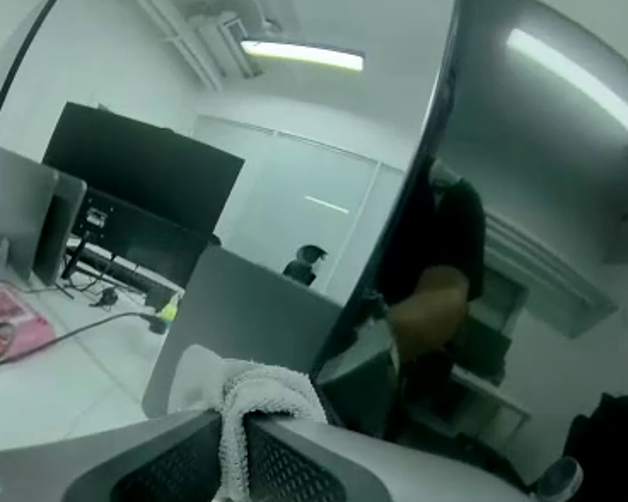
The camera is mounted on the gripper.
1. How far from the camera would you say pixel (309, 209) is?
2.70 metres
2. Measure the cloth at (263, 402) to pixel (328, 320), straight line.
0.14 metres
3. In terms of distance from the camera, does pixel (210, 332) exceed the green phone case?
This photo doesn't show any green phone case.
